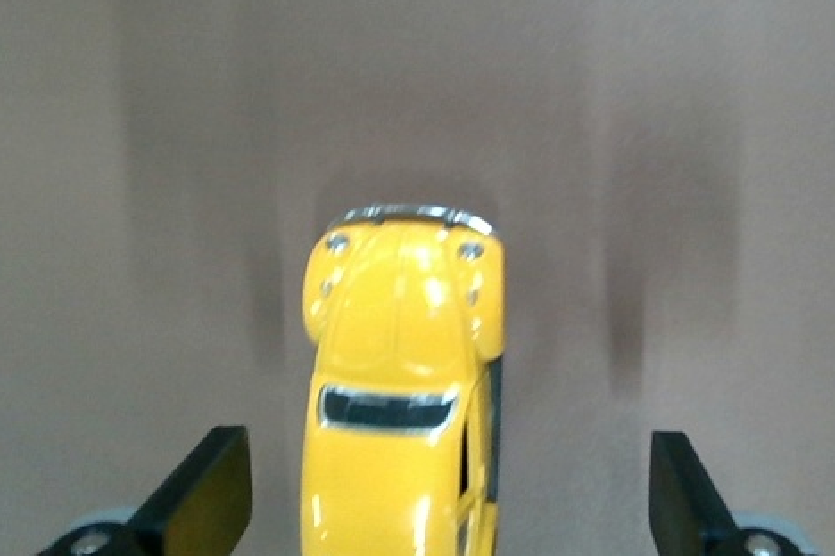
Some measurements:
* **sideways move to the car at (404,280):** left 0.4 in
